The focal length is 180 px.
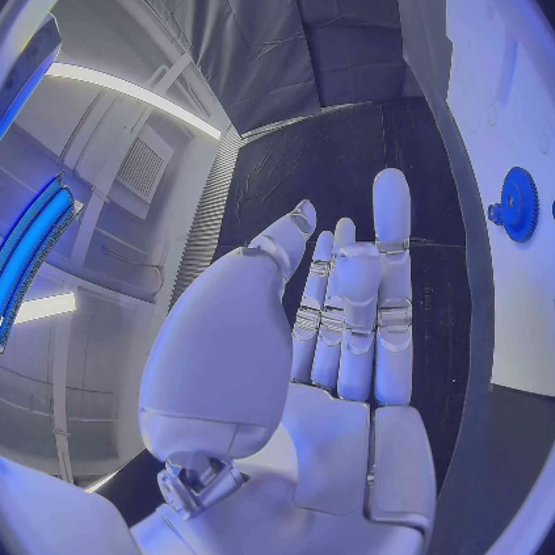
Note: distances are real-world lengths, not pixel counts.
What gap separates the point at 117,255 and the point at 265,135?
157.0 centimetres

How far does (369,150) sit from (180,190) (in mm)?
1777

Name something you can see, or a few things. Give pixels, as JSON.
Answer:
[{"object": "gear", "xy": [518, 202]}]

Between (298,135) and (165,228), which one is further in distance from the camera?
(165,228)

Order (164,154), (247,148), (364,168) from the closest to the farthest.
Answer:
(364,168) < (247,148) < (164,154)

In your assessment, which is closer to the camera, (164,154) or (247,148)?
(247,148)

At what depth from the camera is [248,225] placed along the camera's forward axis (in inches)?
40.56

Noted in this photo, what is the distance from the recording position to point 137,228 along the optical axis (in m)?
1.409

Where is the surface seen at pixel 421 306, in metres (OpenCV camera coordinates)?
(0.568, 0.089, 0.563)

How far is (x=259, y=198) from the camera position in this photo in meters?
1.043

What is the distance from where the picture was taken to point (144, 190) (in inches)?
54.86

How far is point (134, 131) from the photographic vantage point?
39.71 inches

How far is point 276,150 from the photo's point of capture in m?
1.090

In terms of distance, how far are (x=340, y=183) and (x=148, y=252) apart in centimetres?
173.0

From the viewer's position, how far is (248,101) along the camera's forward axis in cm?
103.8

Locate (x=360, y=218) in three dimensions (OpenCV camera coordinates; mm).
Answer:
(372, -214, 739)

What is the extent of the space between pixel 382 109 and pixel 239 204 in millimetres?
1044

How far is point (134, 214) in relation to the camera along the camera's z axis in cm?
135.9
